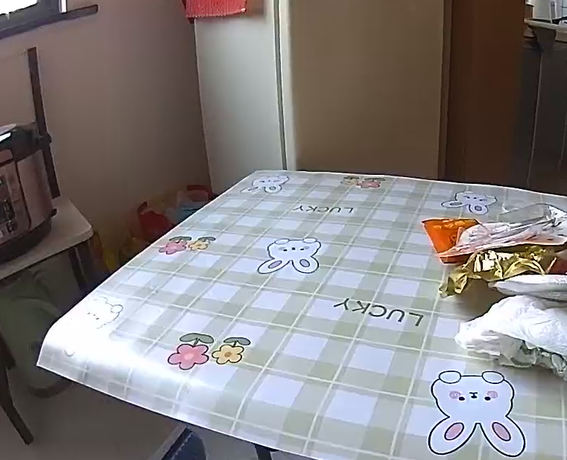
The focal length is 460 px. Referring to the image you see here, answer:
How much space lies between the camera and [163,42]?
1293mm

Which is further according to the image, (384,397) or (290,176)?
(290,176)

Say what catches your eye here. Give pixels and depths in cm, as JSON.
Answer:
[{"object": "checked table", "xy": [316, 339], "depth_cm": 43.3}, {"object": "fridge", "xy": [360, 26], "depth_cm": 90.9}, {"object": "crumpled white plastic bag", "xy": [562, 335], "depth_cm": 28.6}]

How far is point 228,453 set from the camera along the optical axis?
87.4cm

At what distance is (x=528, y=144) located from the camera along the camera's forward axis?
5.359 feet

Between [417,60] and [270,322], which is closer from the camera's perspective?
[270,322]

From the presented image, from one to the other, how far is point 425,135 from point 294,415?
0.957 meters

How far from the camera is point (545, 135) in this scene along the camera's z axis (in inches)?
67.36

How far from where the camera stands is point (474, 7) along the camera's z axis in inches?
40.46

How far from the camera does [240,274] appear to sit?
0.561 m

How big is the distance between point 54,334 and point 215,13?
2.617 ft

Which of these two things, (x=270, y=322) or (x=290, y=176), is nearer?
(x=270, y=322)

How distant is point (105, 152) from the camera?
51.04 inches

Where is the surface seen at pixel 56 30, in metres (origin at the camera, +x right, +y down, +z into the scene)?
(-0.657, -0.564, 1.088)

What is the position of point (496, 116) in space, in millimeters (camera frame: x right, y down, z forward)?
(614, -358, 1238)

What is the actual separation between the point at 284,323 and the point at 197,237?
0.867ft

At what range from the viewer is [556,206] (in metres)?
0.659

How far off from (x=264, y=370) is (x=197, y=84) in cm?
120.1
